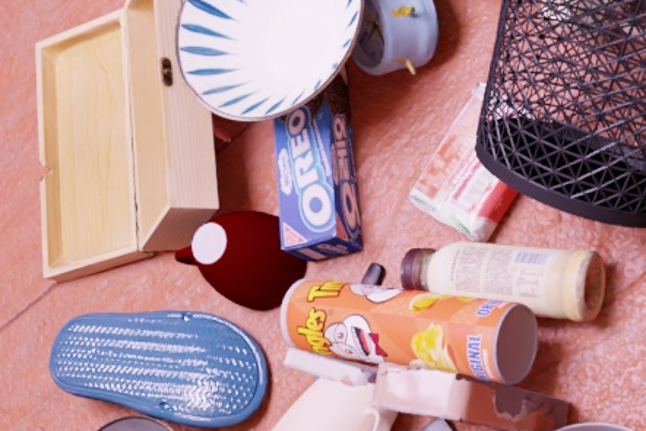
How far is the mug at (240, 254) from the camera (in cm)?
117.3
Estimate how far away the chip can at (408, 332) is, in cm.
106.6
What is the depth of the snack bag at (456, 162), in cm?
110.1
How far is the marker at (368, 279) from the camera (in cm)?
114.8
